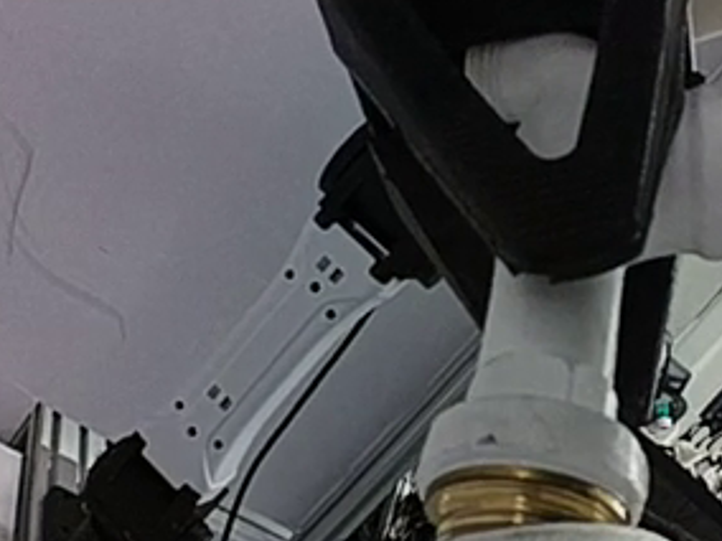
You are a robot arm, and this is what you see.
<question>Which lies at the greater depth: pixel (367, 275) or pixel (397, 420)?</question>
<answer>pixel (397, 420)</answer>
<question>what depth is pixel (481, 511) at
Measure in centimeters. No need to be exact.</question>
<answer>9</answer>
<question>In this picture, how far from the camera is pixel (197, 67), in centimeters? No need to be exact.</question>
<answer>64</answer>
